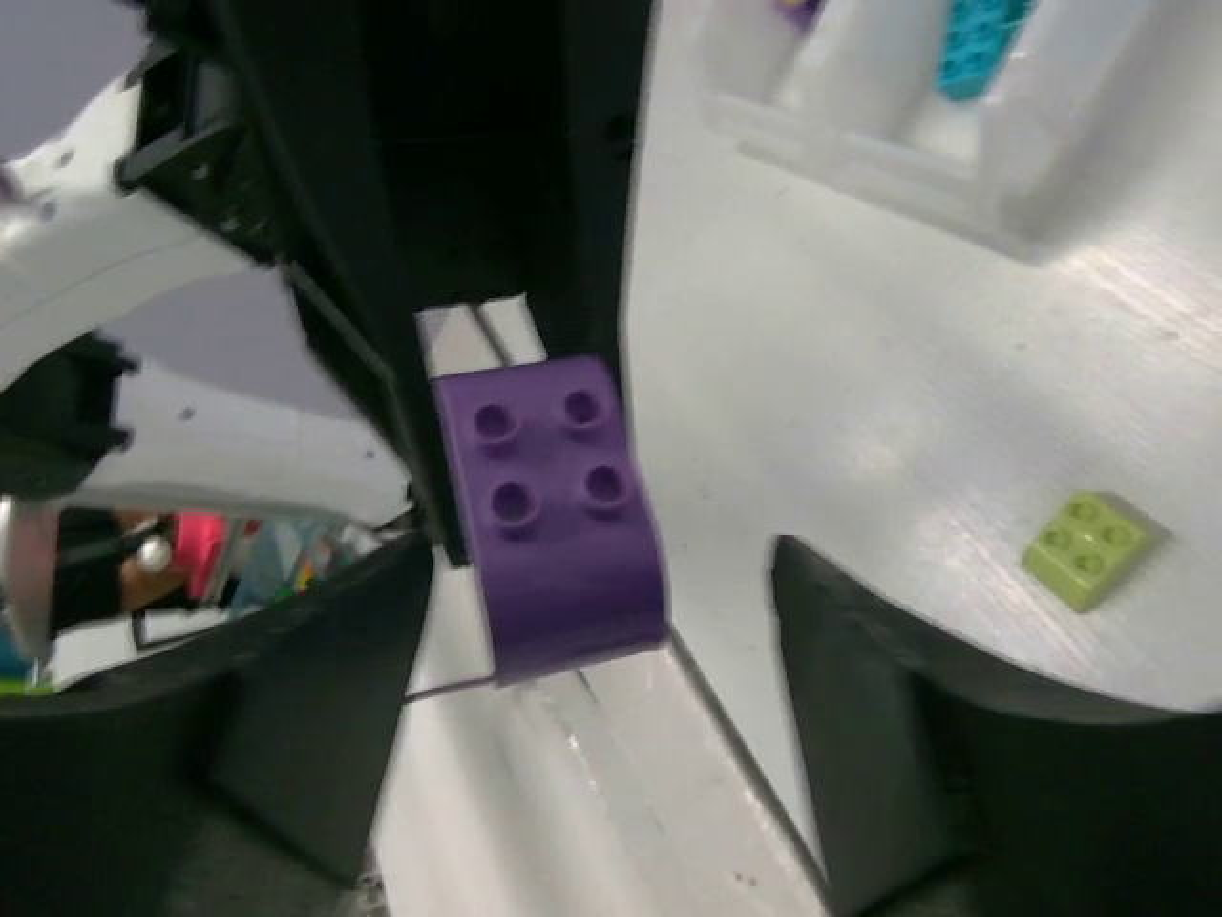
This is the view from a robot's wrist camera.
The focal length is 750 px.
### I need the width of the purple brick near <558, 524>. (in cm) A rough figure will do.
I'd estimate 3 cm.

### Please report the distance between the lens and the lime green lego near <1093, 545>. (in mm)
Around 321 mm.

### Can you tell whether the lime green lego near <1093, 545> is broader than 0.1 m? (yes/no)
no

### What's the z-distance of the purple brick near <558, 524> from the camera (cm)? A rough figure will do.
It's about 13 cm away.

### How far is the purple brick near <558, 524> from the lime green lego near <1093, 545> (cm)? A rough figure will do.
It's about 29 cm.

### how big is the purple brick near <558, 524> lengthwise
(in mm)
57 mm or so.

